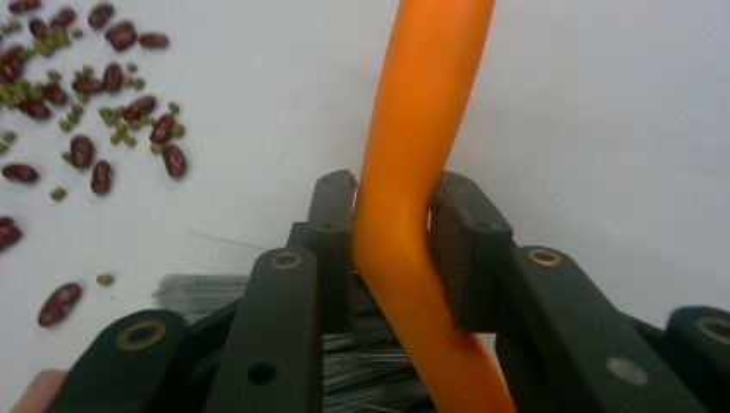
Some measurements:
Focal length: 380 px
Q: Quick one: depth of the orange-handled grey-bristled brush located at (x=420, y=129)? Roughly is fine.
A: 8 cm.
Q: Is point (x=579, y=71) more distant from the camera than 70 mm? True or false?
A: True.
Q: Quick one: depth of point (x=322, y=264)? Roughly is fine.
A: 7 cm.
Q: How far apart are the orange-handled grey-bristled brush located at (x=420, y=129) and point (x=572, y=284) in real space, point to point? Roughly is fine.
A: 4 cm.
